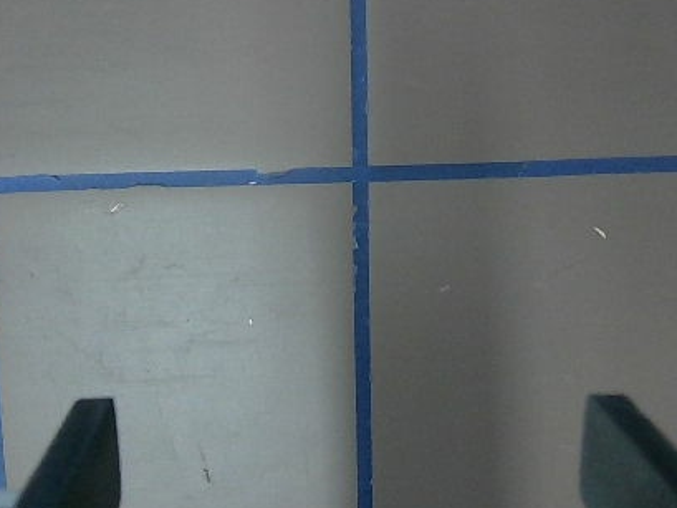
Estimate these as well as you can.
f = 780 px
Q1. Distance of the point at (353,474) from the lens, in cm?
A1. 51 centimeters

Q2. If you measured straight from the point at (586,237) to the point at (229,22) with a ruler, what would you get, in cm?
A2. 26 centimeters

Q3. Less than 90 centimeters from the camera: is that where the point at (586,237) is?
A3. Yes

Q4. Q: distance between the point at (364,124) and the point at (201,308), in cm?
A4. 16 centimeters

